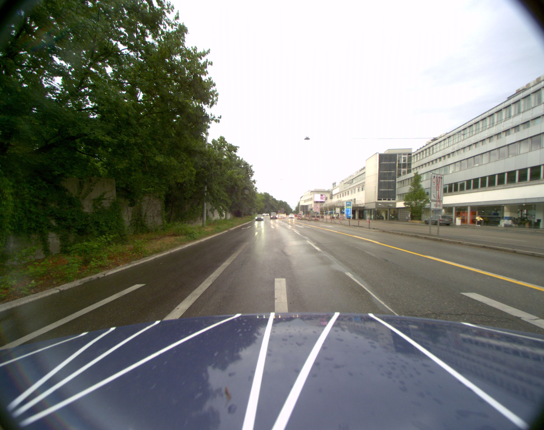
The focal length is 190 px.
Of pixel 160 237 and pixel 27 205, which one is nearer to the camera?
pixel 27 205

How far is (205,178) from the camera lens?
18.1 meters

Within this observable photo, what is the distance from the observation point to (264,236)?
46.5 feet

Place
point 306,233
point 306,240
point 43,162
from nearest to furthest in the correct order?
point 43,162 → point 306,240 → point 306,233

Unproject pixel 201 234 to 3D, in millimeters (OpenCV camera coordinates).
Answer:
(-5161, 1254, 13819)

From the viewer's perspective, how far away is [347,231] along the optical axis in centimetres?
1669

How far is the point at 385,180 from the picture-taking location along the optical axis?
2111 inches

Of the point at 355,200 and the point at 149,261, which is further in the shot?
the point at 355,200

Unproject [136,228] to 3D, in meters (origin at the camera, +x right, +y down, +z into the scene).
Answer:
(-8.88, 0.76, 12.44)

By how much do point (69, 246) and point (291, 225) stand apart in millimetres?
20007

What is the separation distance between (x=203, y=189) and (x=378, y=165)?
5239 centimetres

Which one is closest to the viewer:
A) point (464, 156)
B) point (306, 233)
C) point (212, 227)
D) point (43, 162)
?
point (43, 162)

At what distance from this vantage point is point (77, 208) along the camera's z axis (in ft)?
25.8

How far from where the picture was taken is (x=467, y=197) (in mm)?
30405

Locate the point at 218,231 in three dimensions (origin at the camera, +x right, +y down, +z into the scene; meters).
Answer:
(-4.98, 1.27, 17.28)

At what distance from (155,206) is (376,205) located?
55.3m

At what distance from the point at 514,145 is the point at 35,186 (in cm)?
4403

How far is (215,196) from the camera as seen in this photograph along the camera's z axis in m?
24.1

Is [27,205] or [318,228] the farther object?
[318,228]

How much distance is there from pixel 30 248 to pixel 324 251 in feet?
35.4

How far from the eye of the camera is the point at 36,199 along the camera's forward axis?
258 inches

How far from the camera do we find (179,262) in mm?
7169

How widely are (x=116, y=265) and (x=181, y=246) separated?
3.51 metres
